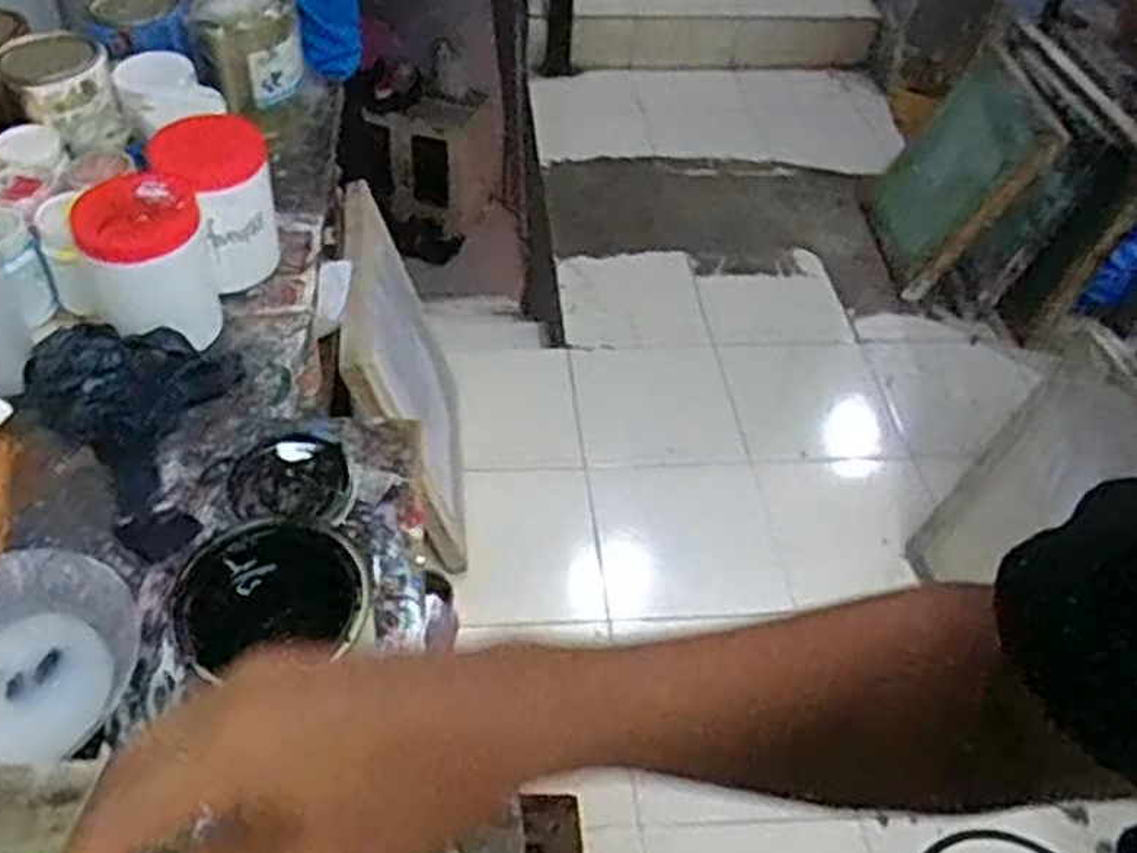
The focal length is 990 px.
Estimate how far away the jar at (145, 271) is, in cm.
85.2
